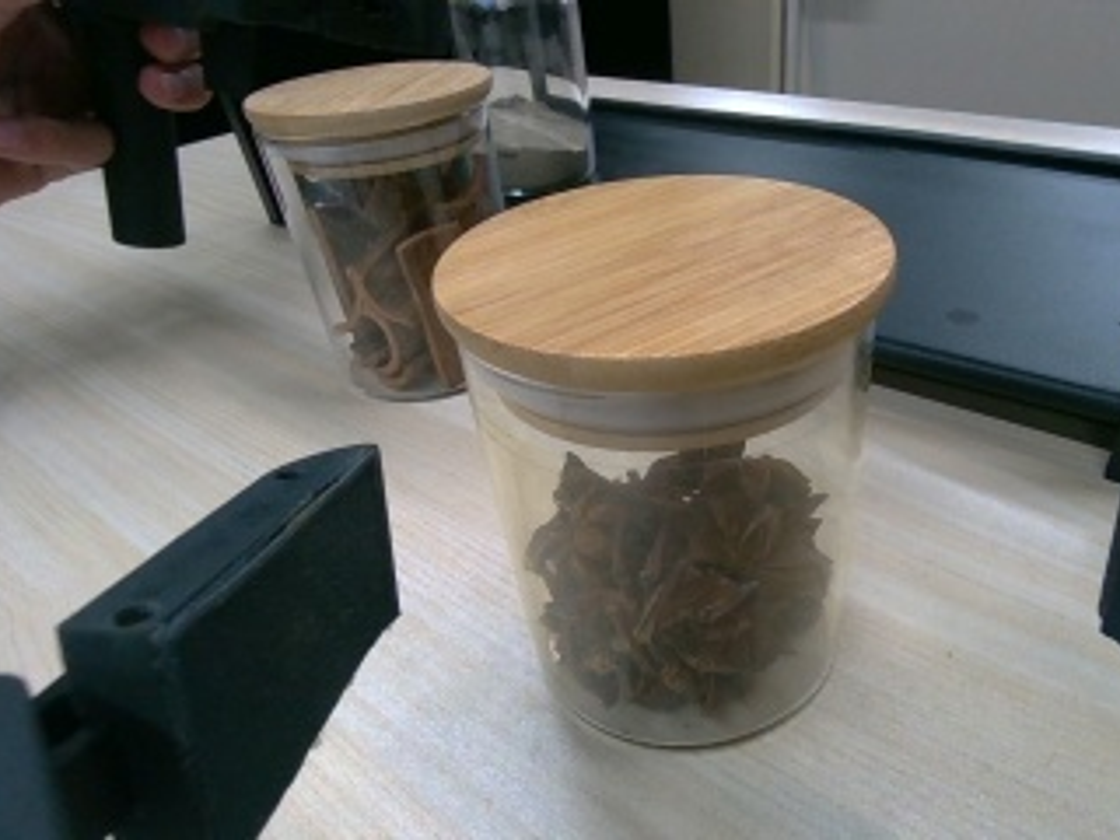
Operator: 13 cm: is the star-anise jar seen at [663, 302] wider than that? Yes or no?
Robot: No
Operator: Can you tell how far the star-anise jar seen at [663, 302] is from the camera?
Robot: 9.9 cm.
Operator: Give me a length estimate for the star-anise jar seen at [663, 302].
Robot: close to 10.2 cm
